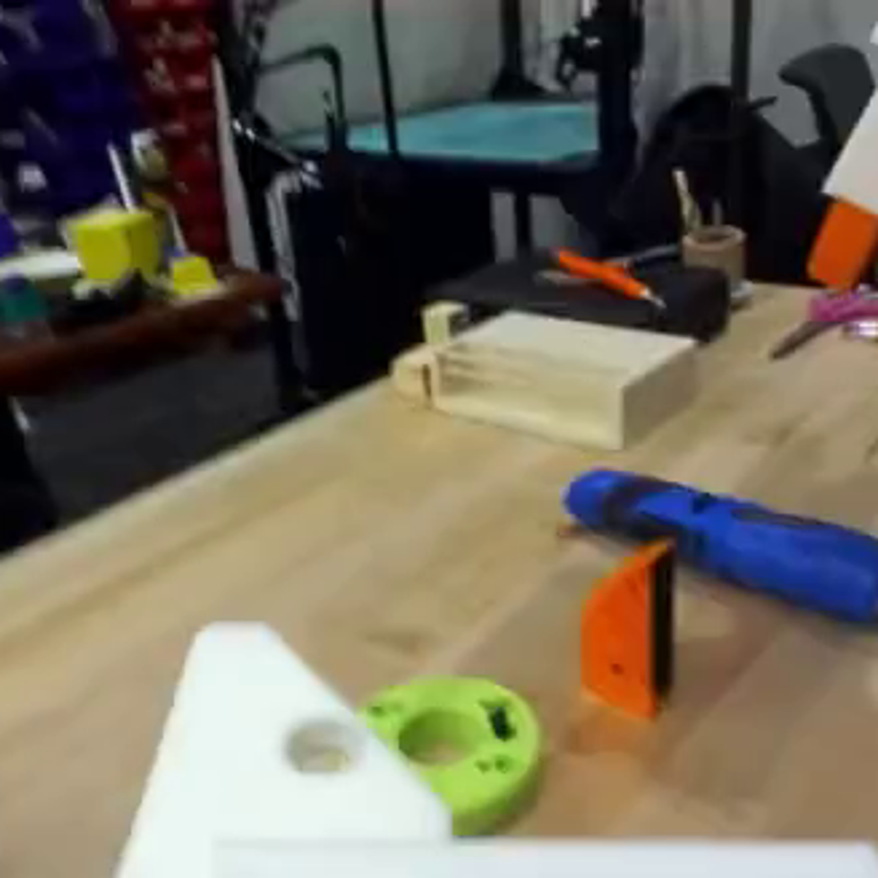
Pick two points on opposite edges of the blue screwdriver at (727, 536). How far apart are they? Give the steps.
Physical size ≈ 4.1 cm
Endpoints: (716, 574), (739, 502)
Size in the image = √((739 - 716)² + (574 - 502)²) = 76 px
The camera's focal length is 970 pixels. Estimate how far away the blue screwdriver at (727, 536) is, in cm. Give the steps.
Distance from the camera = focal length · physical size / size in the image = 970 · 4.1 / 76 = 52.3 cm
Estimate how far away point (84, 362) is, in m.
1.514
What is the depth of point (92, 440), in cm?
298.8
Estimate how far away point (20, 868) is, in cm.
40.5
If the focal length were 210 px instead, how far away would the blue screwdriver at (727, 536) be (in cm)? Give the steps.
Distance from the camera = focal length · physical size / size in the image = 210 · 4.1 / 76 = 11.3 cm
